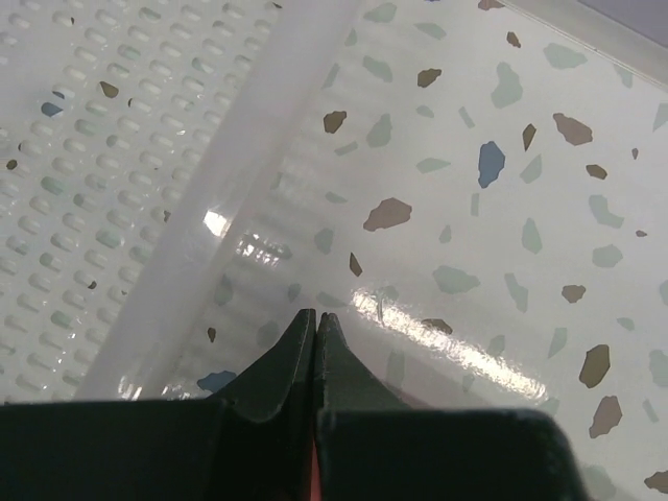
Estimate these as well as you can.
Input: From this vantage point, how far off is the point at 243,326 (cm)? Roughly is fine. Tell me briefly.
Output: It's 18 centimetres away.
Input: Estimate depth: the point at 217,33. Give it in cm. Roughly is fine. Tell me briefly.
Output: Close to 18 centimetres.
Input: Could you tell me how far apart the point at 377,54 and the point at 217,33 really are (cm)? Roughly is fine. Tell me briefly.
Output: It comes to 7 centimetres.
Input: Tell me if the point at 288,133 is beyond 11 centimetres from the camera. True or false?
Output: True
